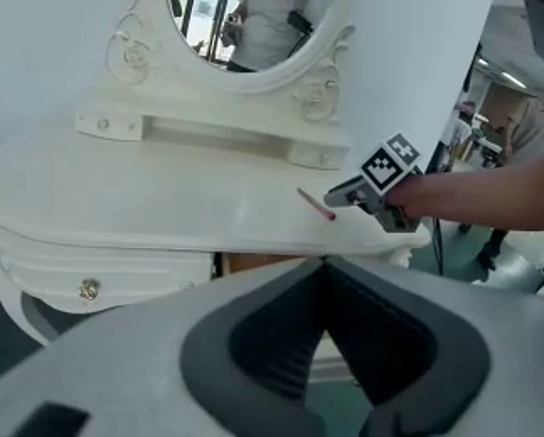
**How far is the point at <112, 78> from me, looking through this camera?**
55.3cm

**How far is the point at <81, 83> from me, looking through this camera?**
55.1cm

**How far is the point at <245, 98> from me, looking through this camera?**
64.7cm

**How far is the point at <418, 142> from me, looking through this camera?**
89.0cm

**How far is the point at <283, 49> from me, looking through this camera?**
59.7cm

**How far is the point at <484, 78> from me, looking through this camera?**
360.4cm

